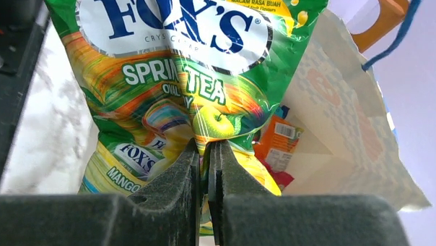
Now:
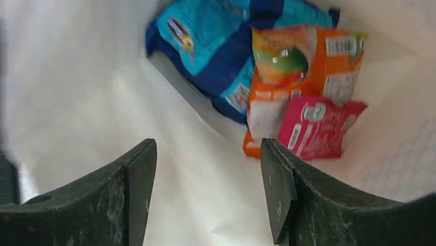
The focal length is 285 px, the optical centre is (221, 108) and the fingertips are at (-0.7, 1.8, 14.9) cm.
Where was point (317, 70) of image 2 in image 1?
[266, 141]
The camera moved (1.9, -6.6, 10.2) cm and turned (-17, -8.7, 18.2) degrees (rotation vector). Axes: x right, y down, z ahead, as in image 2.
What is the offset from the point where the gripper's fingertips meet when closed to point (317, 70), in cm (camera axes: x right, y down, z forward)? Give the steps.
In image 1: (266, 141)
Lens distortion: small
Corrected for the turn = (266, 141) rotated by (17, 8.7, -18.2) degrees = (307, 33)
Disparity in y = 33 − 70 = -37 px
Pixels from centre = 33 − 108 = -75 px
Depth = (focal length × move down − pixels from centre × move ahead) / disparity = (285 × (-6.6) − (-75) × 10.2) / (-37) = (-1881 − (-765)) / (-37) = -1116 / (-37) = 30.2 cm
Right of the camera = (x − centre x) × depth / focal length = (317 − 221) × 30.2 / 285 = 10.2 cm
Down from the camera = (y − centre y) × depth / focal length = (70 − 108) × 30.2 / 285 = -4.0 cm
Offset = (right, down, depth) − fingertips = (10.2, -4.0, 30.2) − (-0.7, 1.8, 14.9) = (10.9, -5.8, 15.3) cm
Would closing now pinch that exact spot? no
